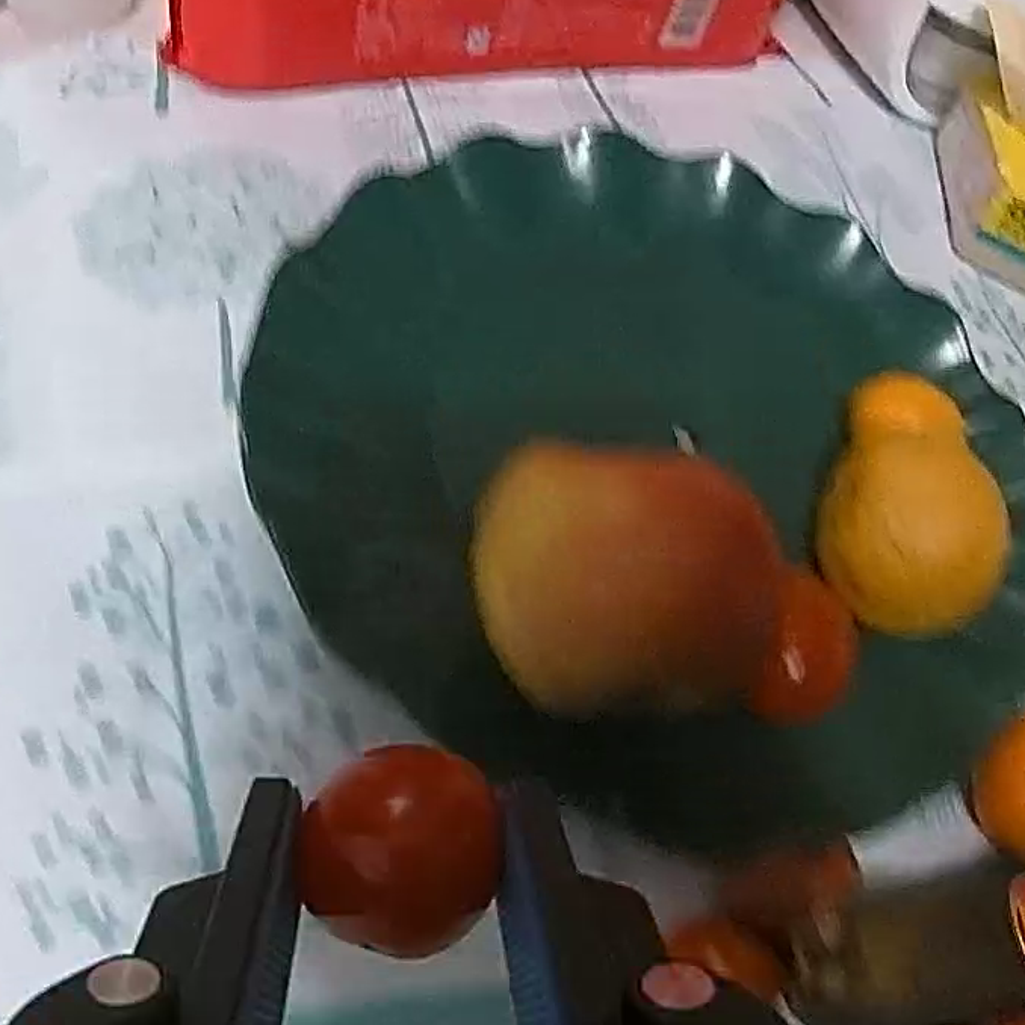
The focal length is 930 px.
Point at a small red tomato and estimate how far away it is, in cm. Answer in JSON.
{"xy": [401, 844], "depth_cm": 11.0}
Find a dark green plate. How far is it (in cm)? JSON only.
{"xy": [594, 291], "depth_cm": 28.1}
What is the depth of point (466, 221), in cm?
27.9
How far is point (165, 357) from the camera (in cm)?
26.4
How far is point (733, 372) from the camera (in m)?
0.269
